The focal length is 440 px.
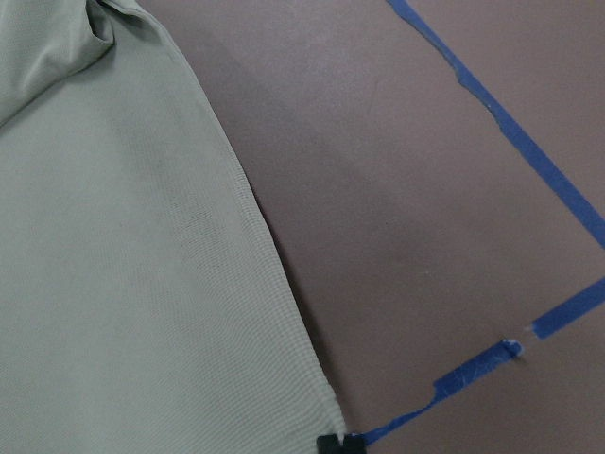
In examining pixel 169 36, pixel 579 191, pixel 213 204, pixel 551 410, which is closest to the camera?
pixel 551 410

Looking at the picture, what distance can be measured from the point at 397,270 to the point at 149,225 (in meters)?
0.177

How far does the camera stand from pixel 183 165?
1.051ft

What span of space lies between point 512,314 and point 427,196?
0.271 feet

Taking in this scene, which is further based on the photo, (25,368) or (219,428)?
(25,368)

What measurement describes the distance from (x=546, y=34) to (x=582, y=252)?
138 mm

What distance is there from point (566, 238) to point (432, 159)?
0.087m

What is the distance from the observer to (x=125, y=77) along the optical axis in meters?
0.356

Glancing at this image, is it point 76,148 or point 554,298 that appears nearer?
point 554,298

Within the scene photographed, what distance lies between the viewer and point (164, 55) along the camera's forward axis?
0.348m

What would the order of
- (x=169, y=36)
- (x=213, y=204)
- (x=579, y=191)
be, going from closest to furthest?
(x=579, y=191) → (x=213, y=204) → (x=169, y=36)

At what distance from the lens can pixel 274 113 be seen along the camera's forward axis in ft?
1.024

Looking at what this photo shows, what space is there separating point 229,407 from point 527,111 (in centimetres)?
25.0

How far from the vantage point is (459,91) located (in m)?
0.279

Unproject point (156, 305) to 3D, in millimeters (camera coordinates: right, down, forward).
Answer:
(-100, 54, 296)

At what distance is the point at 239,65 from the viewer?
1.083 ft

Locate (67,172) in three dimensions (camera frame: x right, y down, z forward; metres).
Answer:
(-0.189, -0.042, 0.349)

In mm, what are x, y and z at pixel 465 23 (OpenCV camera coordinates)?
(107, -134, 288)

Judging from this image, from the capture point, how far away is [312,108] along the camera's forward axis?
30.4cm

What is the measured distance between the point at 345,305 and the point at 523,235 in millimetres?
110

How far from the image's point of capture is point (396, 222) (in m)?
0.270

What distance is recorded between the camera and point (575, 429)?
222mm

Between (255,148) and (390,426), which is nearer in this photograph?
(390,426)
